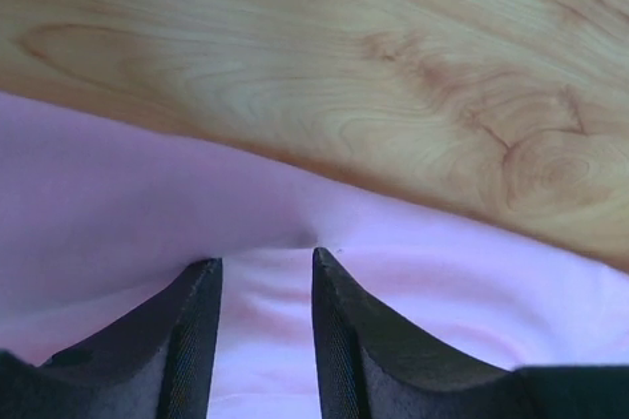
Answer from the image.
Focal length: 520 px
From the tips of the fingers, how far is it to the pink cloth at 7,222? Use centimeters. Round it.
About 7 cm
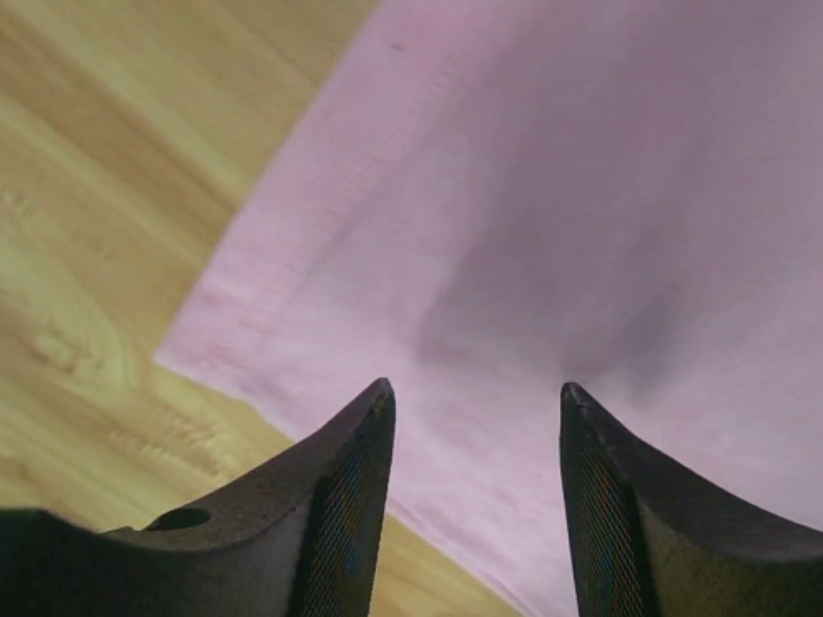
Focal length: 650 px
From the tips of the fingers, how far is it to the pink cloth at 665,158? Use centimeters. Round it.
About 7 cm
